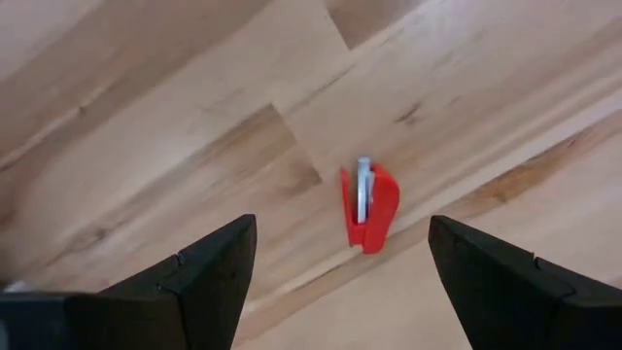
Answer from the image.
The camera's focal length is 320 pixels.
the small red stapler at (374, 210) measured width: 26 millimeters
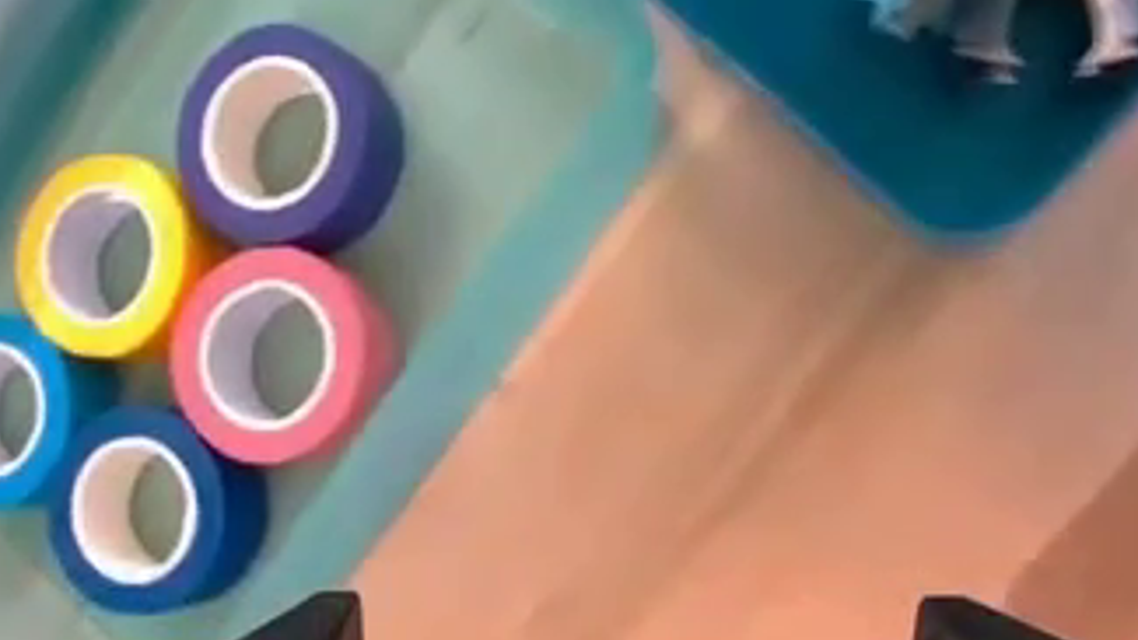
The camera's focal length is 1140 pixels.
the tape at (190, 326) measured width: 63 millimeters
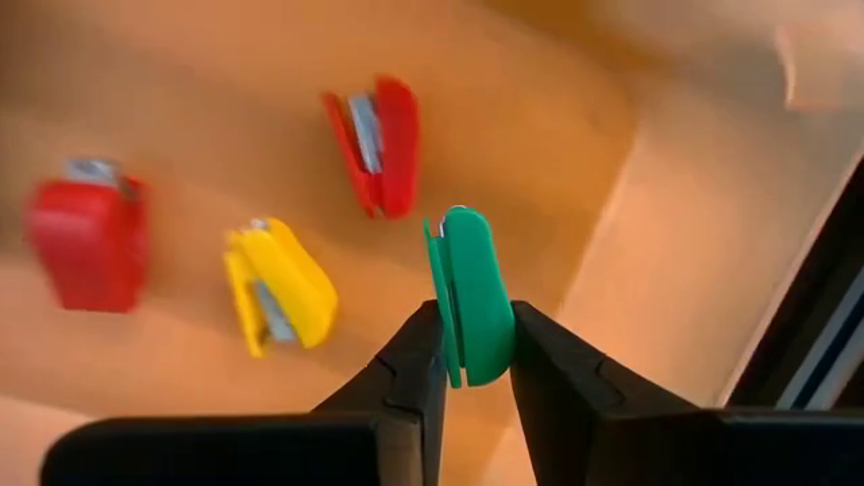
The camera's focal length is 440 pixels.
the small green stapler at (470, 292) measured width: 15 millimeters
